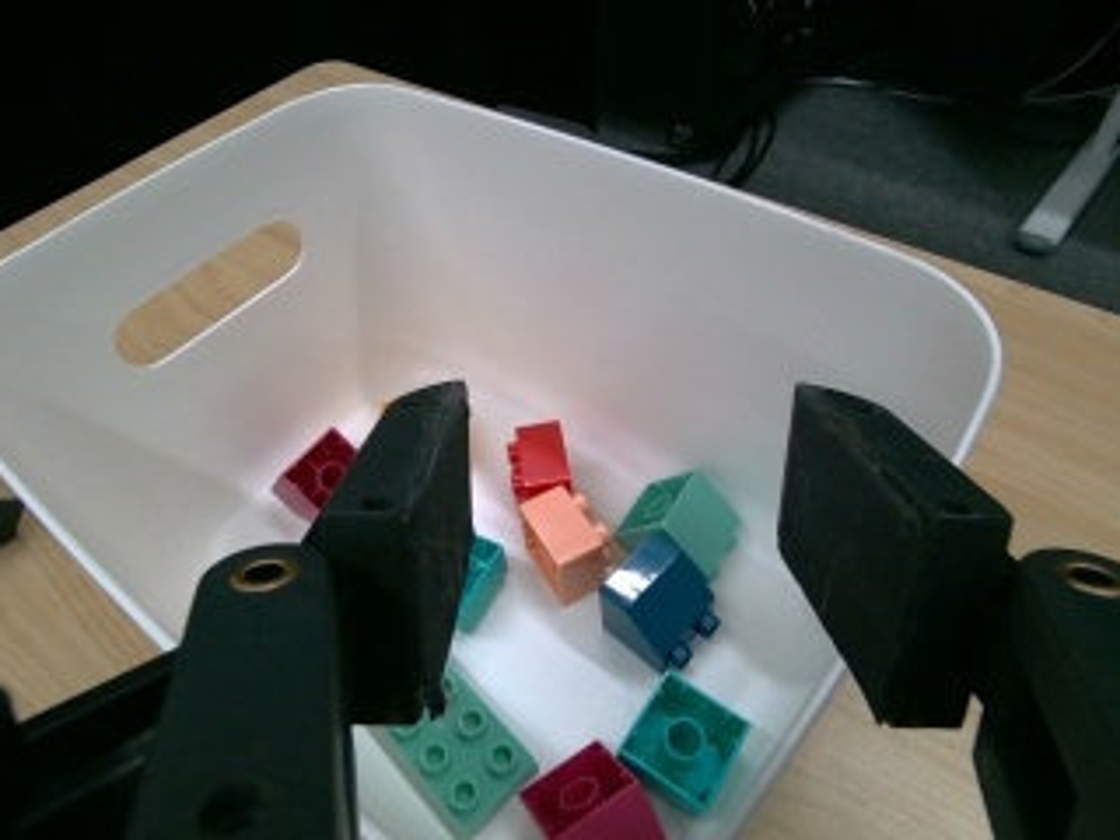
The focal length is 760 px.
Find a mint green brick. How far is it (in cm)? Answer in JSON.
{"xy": [460, 757], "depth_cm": 24.9}
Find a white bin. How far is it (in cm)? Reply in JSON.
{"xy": [526, 267], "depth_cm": 30.3}
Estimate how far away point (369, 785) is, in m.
0.250
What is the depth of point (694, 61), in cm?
146.4
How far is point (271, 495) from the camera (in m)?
0.340
